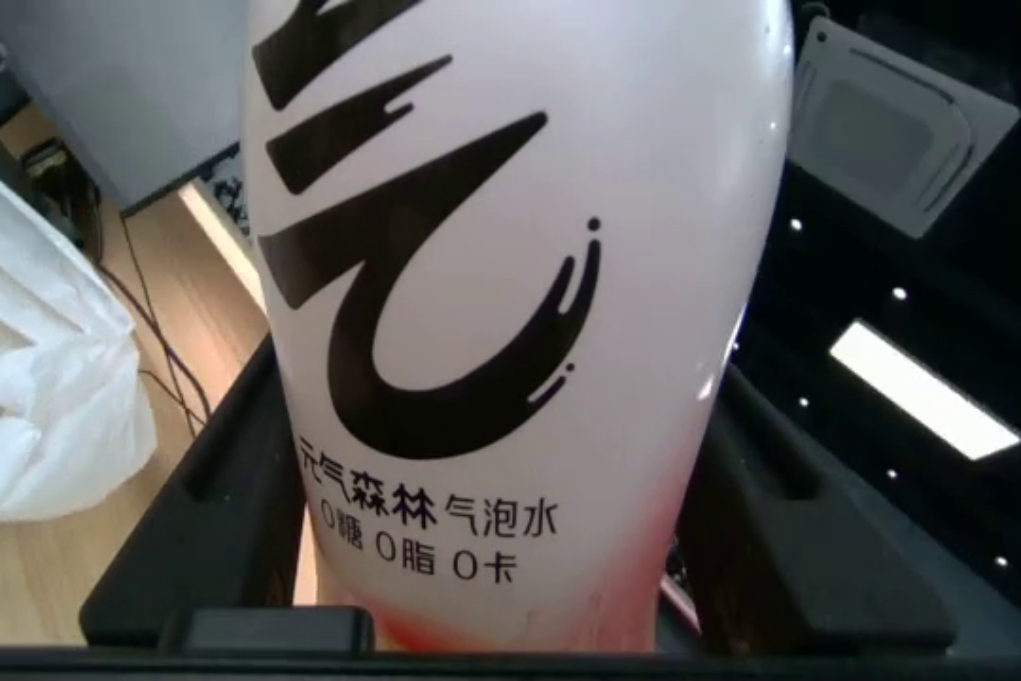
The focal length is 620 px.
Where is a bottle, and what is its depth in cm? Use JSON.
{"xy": [511, 154], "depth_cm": 5.8}
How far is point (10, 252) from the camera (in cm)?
45.9
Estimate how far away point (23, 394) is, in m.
0.35
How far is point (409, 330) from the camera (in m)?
0.07
